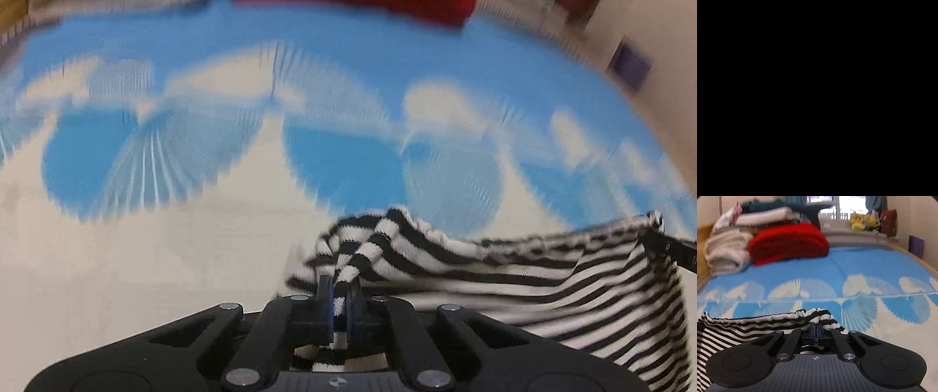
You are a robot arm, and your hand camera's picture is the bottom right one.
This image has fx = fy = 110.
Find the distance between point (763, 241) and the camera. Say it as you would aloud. Twenty-five inches.
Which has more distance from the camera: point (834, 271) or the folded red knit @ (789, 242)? The folded red knit @ (789, 242).
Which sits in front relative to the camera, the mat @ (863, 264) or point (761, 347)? Point (761, 347).
